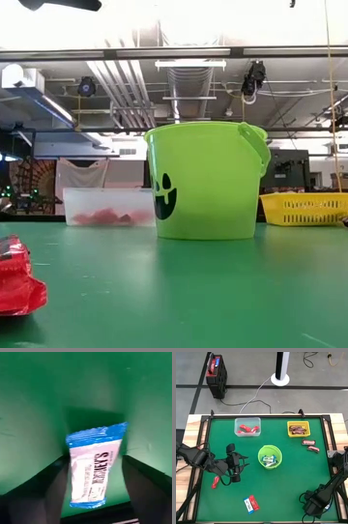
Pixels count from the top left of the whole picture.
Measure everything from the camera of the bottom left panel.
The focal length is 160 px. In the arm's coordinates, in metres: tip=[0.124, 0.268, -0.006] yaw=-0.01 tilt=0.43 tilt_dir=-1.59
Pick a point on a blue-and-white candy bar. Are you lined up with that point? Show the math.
Blue-and-white candy bar: pixel (94, 469)
Where the gripper would land: (98, 463)
Offset right in the picture ≈ -0.003 m
Offset up in the picture ≈ 0.004 m
Picture right, in the arm's axes = (cos(yaw), sin(yaw)) = (cos(-0.01), sin(-0.01)) = (1.000, -0.010)
Picture up, in the arm's axes = (-sin(yaw), cos(yaw)) = (0.010, 1.000)
Move = offset right · picture right + offset up · picture up = -0.003 · (1.000, -0.010) + 0.004 · (0.010, 1.000) = (-0.003, 0.004) m
Goal = tip + move = (0.124, 0.268) + (-0.003, 0.004) = (0.121, 0.272) m
Distance to move = √((-0.003)² + 0.004²) = 0.005 m
Lined up (within 0.02 m)? 0.005 < 0.02, so yes
